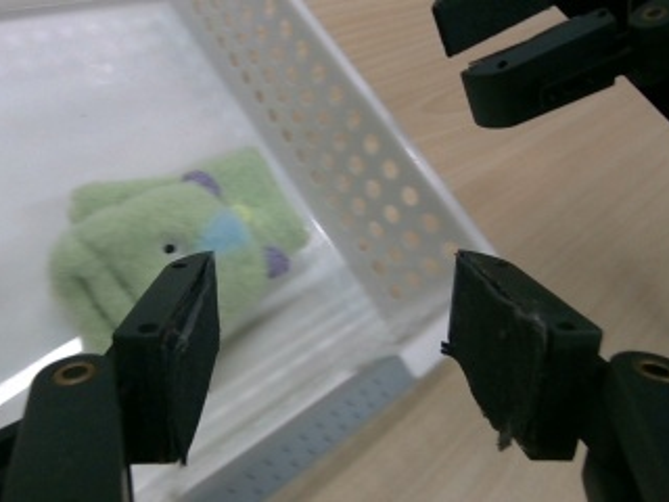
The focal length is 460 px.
### Using depth, how far is the spot at pixel (360, 285) from the spot at pixel (30, 185), in cm? Return JSON.
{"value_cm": 17.8}

### Work out how far the spot at pixel (30, 185) is from the camera's viewpoint. I need it in cm. Return JSON.
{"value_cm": 21.2}

### What's the z-distance of the spot at pixel (258, 377) from the camera, in cm? Return JSON.
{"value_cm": 21.4}

### distance camera the spot at pixel (113, 128)
I need it in cm. Return JSON.
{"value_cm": 24.3}

### Is the spot at pixel (205, 178) nearer to the camera than the spot at pixel (360, 285), or the other way round? Return JSON.
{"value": "spot at pixel (205, 178)"}

### is the spot at pixel (241, 291) closer than 40cm to the camera
Return JSON.
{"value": true}

### How far into the scene is the spot at pixel (423, 341), counting from the camera, in cm? Return JSON.
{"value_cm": 15.9}

